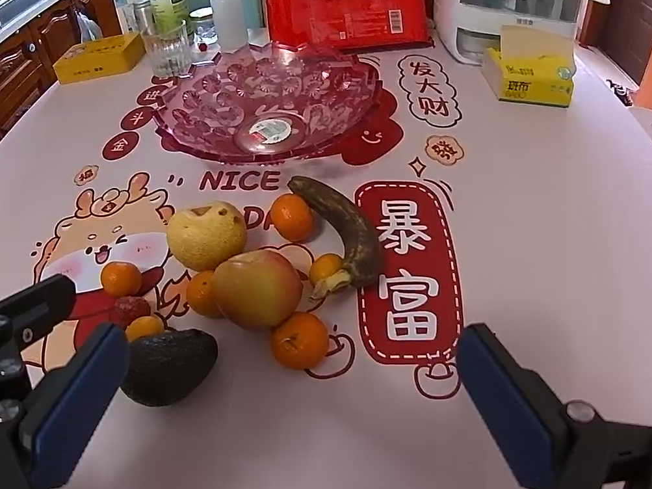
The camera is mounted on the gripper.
Q1. For an observer opposite the camera and looking at it, does the banana appear to the right of the avocado?
A1. no

Q2. If someone at the camera is told to take the leftmost of the two, which do they pick, the banana or the avocado?
A2. the avocado

Q3. Reading the photo as a north-up map, which of the avocado or the banana would you reach first when walking in from its southern edge?
A3. the avocado

Q4. Were the photo printed and hung upside down on a wall, which of the avocado or the apple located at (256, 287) would be seen nearer the ceiling?
A4. the avocado

